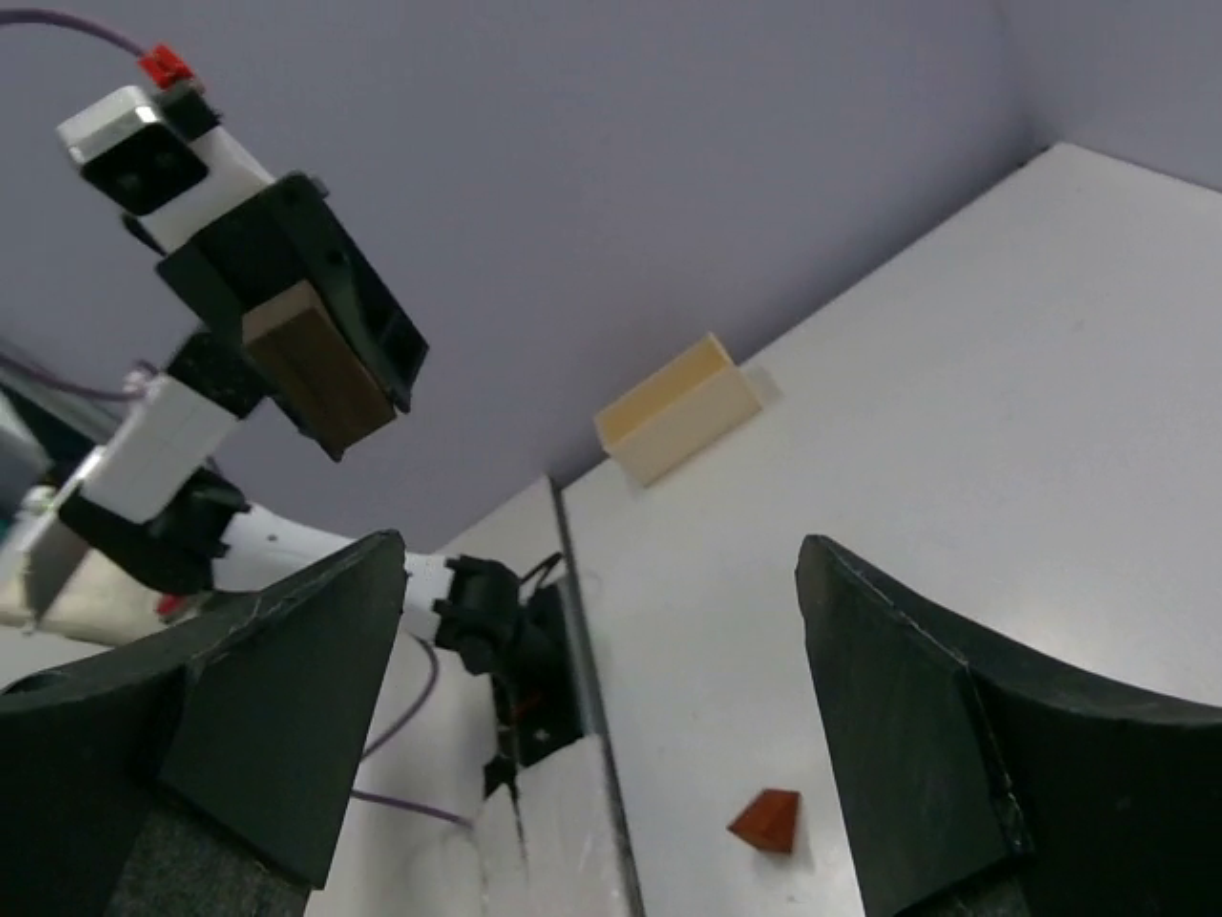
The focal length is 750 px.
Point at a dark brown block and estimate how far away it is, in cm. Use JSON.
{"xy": [766, 822], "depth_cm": 50.2}
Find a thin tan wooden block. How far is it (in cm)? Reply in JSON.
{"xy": [697, 396], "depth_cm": 80.2}
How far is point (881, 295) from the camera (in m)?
0.837
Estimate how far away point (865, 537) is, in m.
0.639
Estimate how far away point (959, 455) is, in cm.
63.7
